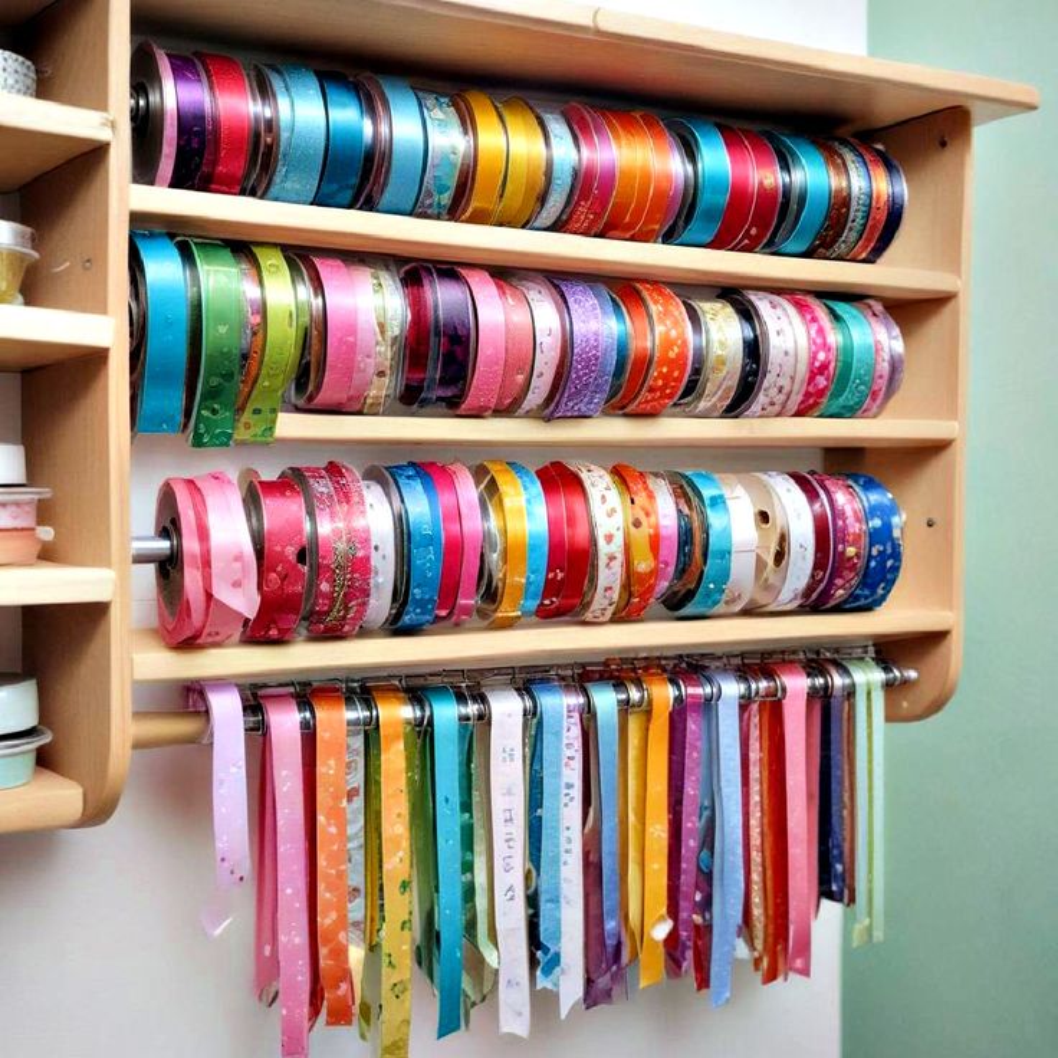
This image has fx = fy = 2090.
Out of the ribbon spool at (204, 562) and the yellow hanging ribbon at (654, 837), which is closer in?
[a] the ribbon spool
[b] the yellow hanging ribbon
a
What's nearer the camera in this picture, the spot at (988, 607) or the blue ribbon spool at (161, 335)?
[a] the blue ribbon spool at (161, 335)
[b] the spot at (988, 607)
a
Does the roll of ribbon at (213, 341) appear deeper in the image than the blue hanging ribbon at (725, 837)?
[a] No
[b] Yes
a
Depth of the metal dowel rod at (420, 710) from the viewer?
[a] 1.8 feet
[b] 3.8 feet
b
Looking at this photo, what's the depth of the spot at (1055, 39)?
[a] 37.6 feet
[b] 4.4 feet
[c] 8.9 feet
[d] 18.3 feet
b
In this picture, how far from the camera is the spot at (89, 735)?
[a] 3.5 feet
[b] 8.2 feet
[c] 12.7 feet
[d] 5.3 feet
a
